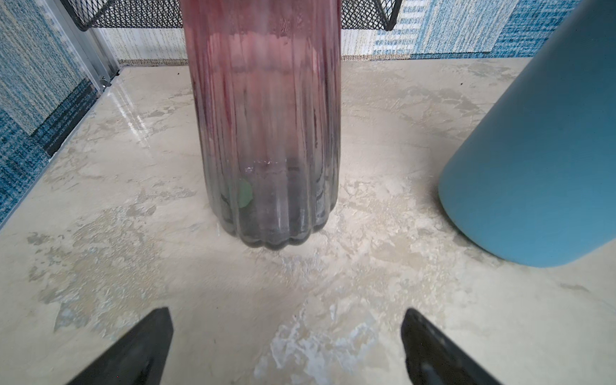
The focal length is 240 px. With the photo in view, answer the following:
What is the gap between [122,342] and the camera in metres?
0.069

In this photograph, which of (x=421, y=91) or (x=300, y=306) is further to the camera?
(x=421, y=91)

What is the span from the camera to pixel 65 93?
0.975ft

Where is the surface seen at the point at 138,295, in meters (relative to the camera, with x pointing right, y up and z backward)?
(-0.120, -0.068, -0.158)

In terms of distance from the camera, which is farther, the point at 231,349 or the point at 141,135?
the point at 141,135

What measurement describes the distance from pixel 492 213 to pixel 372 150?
0.114m

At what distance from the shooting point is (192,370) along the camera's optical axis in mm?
139

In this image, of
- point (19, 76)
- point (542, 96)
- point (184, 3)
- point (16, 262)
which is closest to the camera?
point (184, 3)

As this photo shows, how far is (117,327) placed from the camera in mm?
146

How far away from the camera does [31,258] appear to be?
0.165m

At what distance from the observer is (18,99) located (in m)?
0.243

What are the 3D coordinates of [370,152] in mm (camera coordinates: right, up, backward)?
(64, 40, -256)

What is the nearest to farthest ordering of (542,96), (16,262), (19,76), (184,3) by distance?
1. (184,3)
2. (542,96)
3. (16,262)
4. (19,76)

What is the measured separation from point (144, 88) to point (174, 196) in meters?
0.199

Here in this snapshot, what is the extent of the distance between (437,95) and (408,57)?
0.435 ft

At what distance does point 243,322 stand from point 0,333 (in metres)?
0.158

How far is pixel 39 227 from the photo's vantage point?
180 millimetres

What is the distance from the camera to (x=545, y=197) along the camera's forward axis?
0.151 metres

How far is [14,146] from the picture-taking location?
237 mm

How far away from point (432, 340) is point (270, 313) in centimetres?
10.6

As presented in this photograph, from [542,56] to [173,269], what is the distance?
260 millimetres

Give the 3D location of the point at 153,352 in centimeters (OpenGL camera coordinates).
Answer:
(-5.3, -5.1, -7.8)
